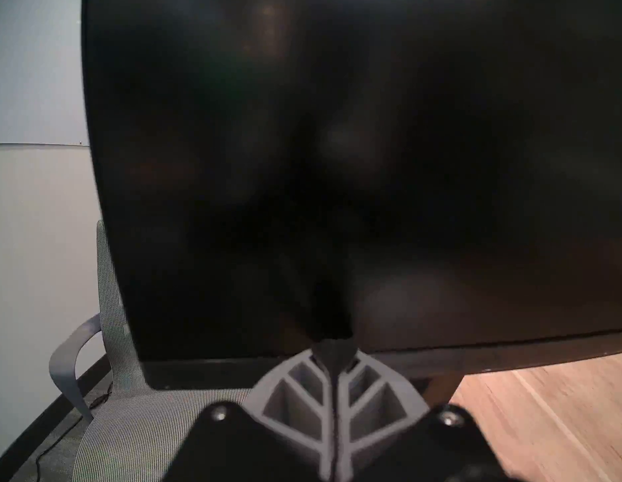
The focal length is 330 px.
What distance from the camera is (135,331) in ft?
0.372

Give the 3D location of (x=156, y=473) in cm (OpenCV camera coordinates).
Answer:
(-29.8, 43.4, 54.0)

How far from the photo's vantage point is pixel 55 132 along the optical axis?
4.747 feet

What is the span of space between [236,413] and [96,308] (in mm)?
2036

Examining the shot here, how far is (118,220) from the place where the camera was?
101mm

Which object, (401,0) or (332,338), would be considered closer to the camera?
(401,0)

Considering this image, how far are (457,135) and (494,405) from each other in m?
0.420

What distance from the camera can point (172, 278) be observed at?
0.354 feet

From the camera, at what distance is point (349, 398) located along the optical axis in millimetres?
90

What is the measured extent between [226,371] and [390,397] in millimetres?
65

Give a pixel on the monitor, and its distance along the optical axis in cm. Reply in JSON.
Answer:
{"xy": [373, 141], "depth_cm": 9.7}

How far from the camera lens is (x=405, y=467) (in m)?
0.056

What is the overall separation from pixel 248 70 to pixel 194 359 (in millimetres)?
99

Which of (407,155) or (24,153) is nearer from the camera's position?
(407,155)

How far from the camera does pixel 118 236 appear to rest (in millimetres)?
103

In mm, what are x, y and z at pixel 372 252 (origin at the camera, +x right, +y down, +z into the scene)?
(20, 3, 107)

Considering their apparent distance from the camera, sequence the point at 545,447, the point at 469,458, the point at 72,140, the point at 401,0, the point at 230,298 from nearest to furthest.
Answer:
the point at 469,458, the point at 401,0, the point at 230,298, the point at 545,447, the point at 72,140

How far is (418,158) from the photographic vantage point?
99mm
